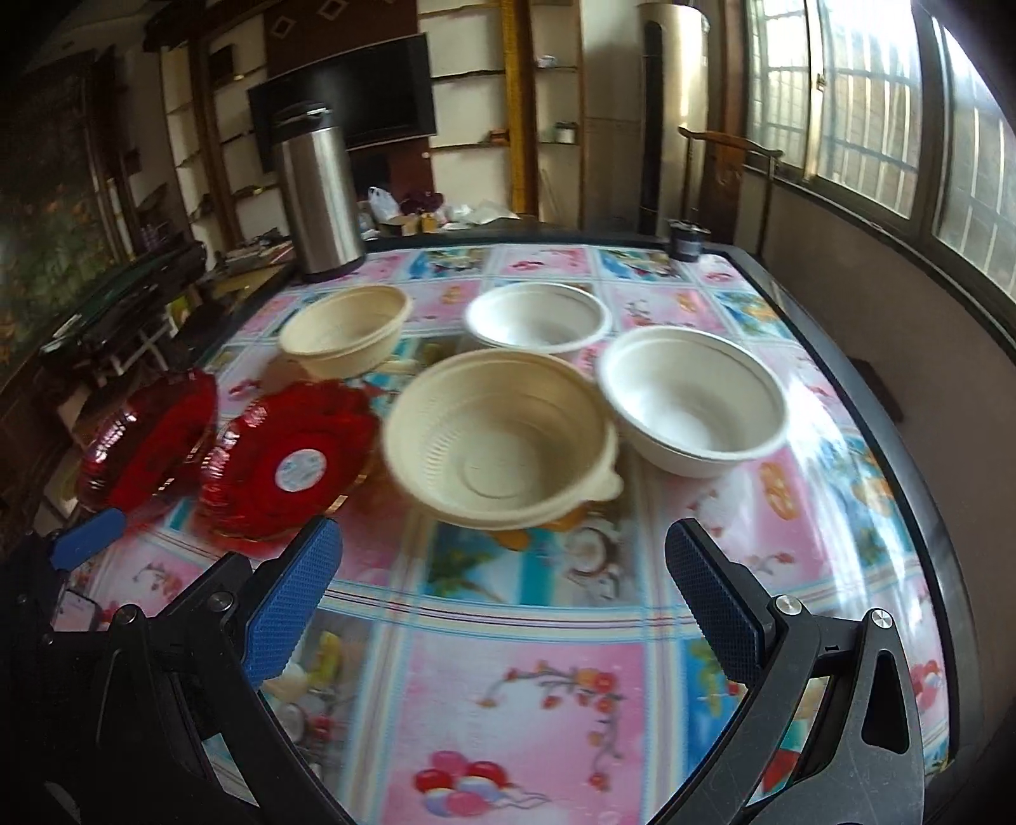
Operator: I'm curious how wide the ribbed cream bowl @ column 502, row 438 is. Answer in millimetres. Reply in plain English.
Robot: The real width of the ribbed cream bowl @ column 502, row 438 is roughly 143 mm.
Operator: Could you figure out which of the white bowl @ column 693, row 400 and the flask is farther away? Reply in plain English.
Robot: For the white bowl @ column 693, row 400 versus the flask, the deeper object is the flask.
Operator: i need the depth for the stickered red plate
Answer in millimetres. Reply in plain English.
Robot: Along the camera's viewing axis, the stickered red plate is 283 mm out.
